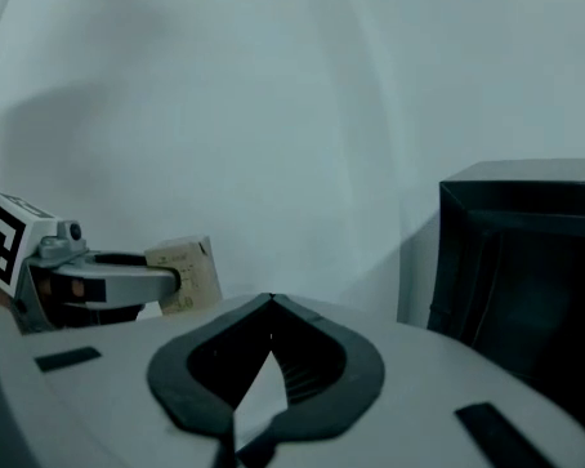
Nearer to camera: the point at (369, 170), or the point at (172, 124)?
point at (172, 124)
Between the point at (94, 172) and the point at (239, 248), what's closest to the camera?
point at (94, 172)
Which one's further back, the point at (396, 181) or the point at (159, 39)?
point at (396, 181)
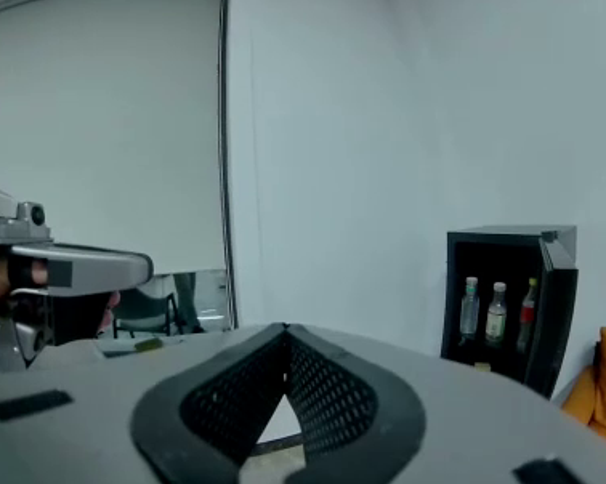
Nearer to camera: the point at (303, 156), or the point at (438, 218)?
point at (303, 156)
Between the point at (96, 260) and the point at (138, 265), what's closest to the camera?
point at (96, 260)
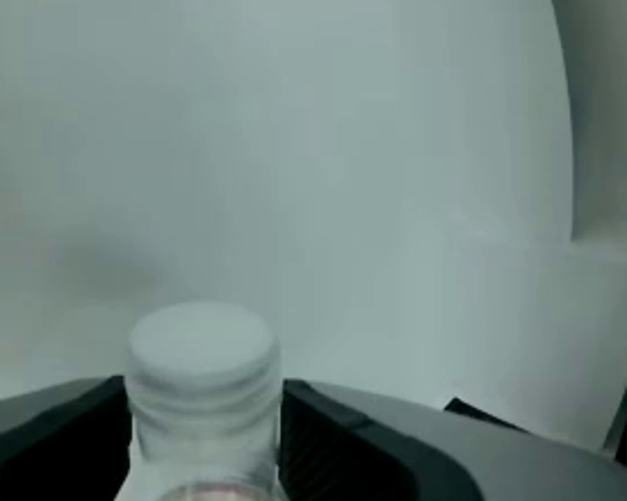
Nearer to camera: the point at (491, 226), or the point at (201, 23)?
point at (201, 23)
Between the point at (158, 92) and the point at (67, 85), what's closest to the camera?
point at (67, 85)
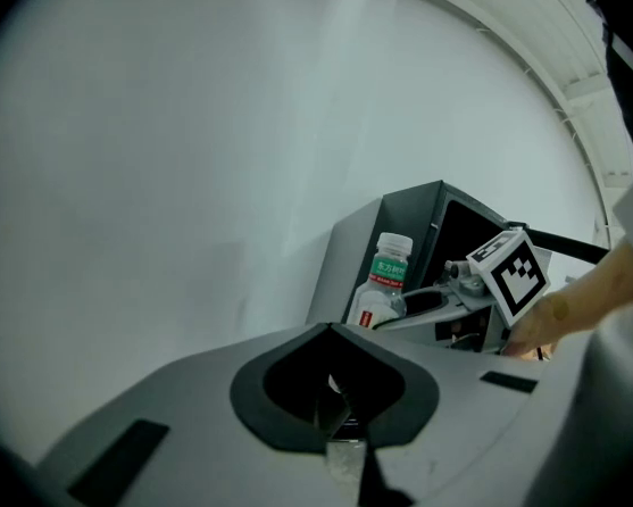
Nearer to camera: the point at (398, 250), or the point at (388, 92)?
point at (398, 250)
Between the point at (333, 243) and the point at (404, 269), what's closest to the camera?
point at (404, 269)
